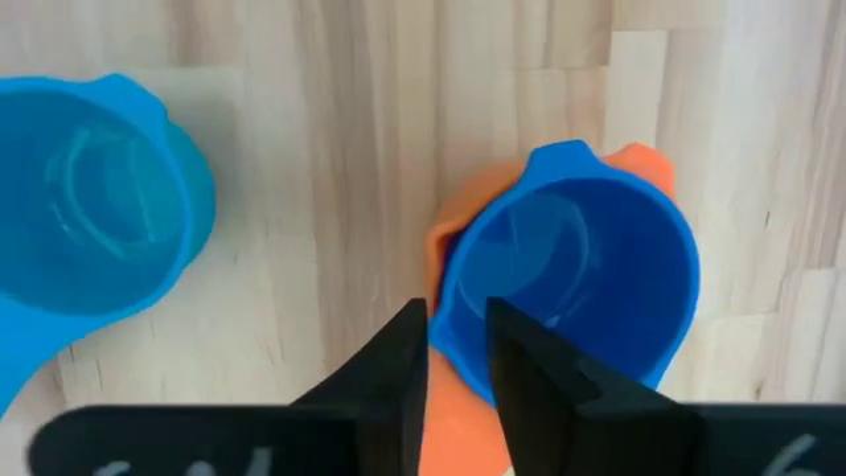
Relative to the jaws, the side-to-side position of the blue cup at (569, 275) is 40 millimeters right.
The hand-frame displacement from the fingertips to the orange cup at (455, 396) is 0 millimeters left, 26 millimeters down and 0 millimeters forward.
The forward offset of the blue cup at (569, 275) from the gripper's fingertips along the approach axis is 36 millimeters.
